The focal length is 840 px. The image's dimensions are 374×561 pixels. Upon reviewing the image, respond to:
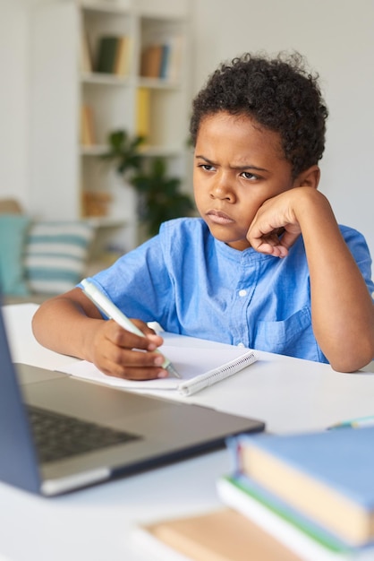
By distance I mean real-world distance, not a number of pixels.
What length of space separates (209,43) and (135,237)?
4.00 feet

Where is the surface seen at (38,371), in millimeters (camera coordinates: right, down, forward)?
(-195, 120, 1109)

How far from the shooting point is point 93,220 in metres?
4.59

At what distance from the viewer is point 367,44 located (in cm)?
396

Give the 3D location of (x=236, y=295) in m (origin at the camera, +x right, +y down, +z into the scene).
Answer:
(0.09, 0.03, 1.54)

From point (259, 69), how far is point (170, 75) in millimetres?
3430

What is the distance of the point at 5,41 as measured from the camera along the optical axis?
4.42 m

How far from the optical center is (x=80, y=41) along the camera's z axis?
434 cm

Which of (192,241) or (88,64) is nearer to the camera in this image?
(192,241)

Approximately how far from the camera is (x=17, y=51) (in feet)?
14.7

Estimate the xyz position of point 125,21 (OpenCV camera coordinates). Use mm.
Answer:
(-338, -1424, 4648)

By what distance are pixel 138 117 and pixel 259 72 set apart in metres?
3.34

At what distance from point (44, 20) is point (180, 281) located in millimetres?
3207

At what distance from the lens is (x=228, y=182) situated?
142 cm

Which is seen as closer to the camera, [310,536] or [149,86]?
[310,536]

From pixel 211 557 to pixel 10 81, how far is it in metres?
4.22

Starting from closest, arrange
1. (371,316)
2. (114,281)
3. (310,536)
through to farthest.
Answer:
(310,536) → (371,316) → (114,281)

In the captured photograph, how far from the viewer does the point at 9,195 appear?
4.56 meters

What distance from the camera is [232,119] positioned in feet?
4.77

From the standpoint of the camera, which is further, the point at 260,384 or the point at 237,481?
the point at 260,384

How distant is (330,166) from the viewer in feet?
13.6

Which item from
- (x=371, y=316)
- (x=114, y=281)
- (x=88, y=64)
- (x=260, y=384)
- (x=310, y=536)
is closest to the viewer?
(x=310, y=536)

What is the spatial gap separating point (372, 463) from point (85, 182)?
4.37 metres
